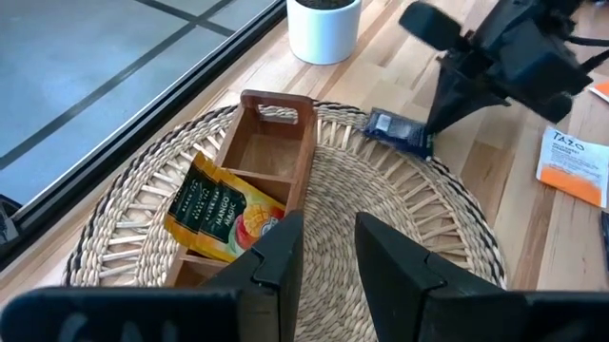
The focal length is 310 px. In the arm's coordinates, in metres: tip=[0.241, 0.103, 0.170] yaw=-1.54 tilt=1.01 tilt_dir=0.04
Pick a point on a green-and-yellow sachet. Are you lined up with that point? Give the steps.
Green-and-yellow sachet: at (224, 209)
Spot straight below the gripper: (323, 327)
Gap right in the image ≈ -0.073 m
Gap up in the image ≈ 0.067 m
Image right, in the arm's axes = (cos(yaw), sin(yaw)) = (cos(-1.54), sin(-1.54)) = (0.031, -1.000)
Image up, in the arm's axes = (-sin(yaw), cos(yaw)) = (1.000, 0.031)
Move = gap right * image right + gap up * image up = -0.073 * (0.031, -1.000) + 0.067 * (1.000, 0.031) = (0.065, 0.075) m
Goal = tip + move = (0.241, 0.103) + (0.065, 0.075) = (0.306, 0.178) m
Distance to move = sqrt(0.065^2 + 0.075^2) = 0.099 m
Lined up (within 0.02 m)? 0.099 >= 0.02, so no
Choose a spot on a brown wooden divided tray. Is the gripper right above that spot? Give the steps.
Brown wooden divided tray: at (271, 153)
Spot straight below the gripper: (323, 327)
Gap right in the image ≈ -0.049 m
Gap up in the image ≈ 0.160 m
Image right, in the arm's axes = (cos(yaw), sin(yaw)) = (cos(-1.54), sin(-1.54)) = (0.031, -1.000)
Image up, in the arm's axes = (-sin(yaw), cos(yaw)) = (1.000, 0.031)
Move = gap right * image right + gap up * image up = -0.049 * (0.031, -1.000) + 0.160 * (1.000, 0.031) = (0.158, 0.054) m
Goal = tip + move = (0.241, 0.103) + (0.158, 0.054) = (0.399, 0.157) m
Distance to move = sqrt(0.158^2 + 0.054^2) = 0.167 m
Lined up (within 0.02 m)? 0.167 >= 0.02, so no
